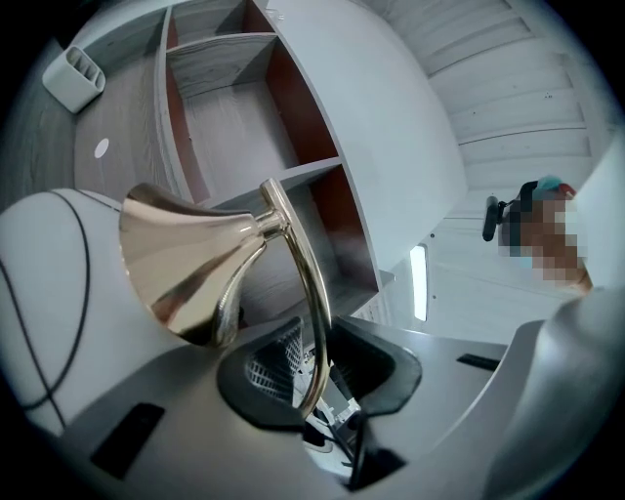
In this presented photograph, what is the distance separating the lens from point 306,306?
1.122ft

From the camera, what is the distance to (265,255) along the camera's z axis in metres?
0.316

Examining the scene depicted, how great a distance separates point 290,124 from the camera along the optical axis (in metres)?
0.269

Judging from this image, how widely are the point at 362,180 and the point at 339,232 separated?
0.220 meters

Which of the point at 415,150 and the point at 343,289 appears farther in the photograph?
the point at 415,150

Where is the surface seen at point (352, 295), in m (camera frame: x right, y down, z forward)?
(0.085, 0.105, 0.310)

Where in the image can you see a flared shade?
(186, 261)

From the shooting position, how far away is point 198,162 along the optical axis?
0.236m

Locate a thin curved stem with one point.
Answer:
(311, 292)

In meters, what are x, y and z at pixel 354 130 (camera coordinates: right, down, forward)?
(0.128, -0.372, 0.384)

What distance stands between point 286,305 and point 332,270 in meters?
0.148

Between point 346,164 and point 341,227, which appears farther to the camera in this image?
point 341,227

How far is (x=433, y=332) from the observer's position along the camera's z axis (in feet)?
6.879

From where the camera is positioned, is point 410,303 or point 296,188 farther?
point 410,303

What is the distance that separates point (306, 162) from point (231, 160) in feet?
0.528

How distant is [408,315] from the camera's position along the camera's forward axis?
96.33 inches

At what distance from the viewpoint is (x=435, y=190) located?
60.9 cm

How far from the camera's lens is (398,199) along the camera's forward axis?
0.490 metres

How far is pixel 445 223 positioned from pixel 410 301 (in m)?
1.510
